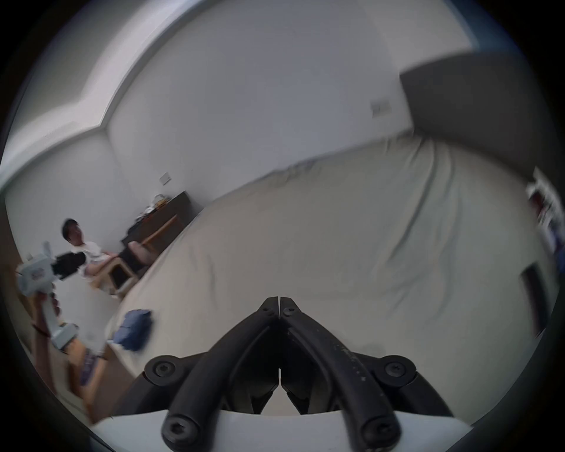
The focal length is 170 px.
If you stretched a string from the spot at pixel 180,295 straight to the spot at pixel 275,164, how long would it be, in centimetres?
~119.2 centimetres
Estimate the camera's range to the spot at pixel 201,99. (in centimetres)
~105.6 centimetres
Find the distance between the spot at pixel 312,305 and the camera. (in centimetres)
~30.0 centimetres
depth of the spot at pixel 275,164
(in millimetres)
~1344 millimetres
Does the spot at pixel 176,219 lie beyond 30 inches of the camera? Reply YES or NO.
YES
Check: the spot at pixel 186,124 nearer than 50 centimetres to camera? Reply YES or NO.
NO
